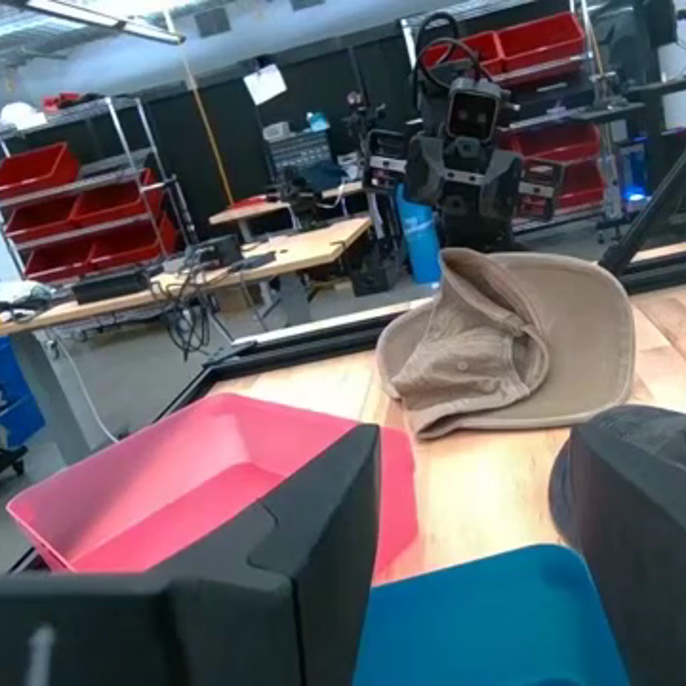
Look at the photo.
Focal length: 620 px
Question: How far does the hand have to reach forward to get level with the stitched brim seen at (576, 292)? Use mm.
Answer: 422 millimeters along the approach axis.

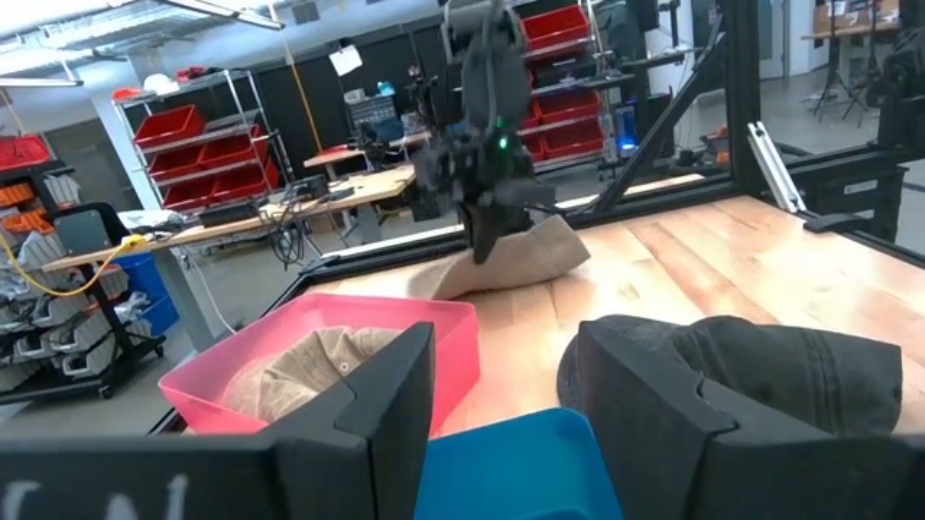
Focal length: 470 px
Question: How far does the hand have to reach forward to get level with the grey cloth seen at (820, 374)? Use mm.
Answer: 146 millimeters along the approach axis.

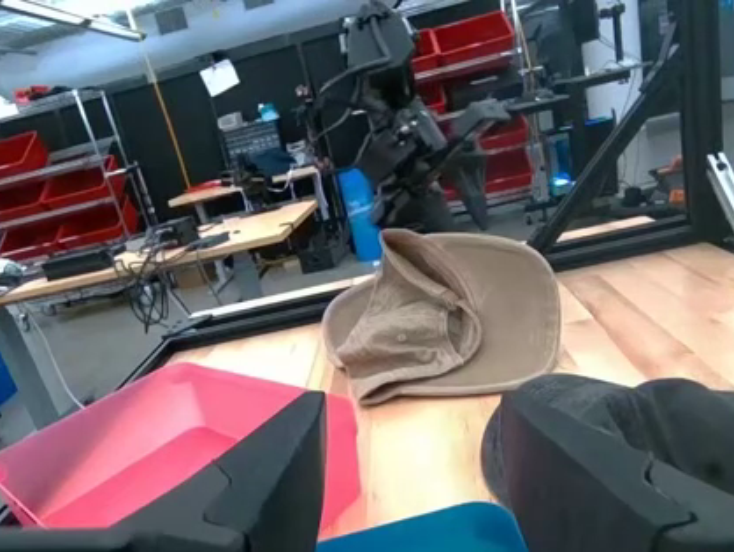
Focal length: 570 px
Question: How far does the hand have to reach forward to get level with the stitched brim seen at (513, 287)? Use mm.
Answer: 419 millimeters along the approach axis.

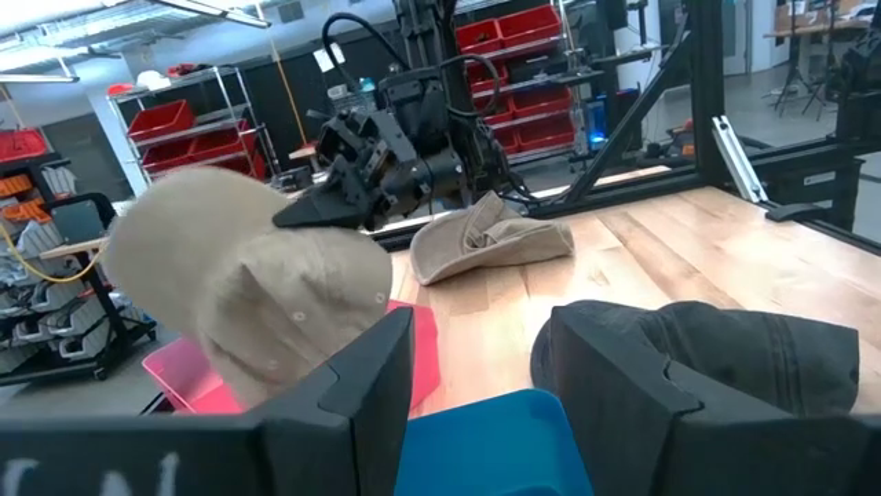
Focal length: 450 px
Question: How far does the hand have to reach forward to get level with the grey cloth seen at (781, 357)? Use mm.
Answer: 146 millimeters along the approach axis.

